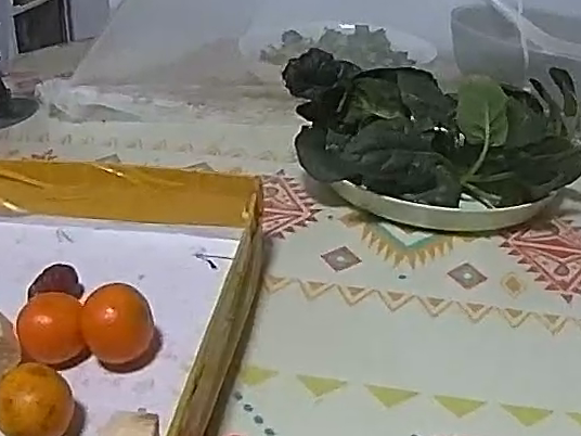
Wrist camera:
In this shot, the vertical image direction of the orange near (30, 398) with respect to the tangerine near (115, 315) is down.
To be in the horizontal centre of the wrist-camera image, the tangerine would need to be nudged to the right.
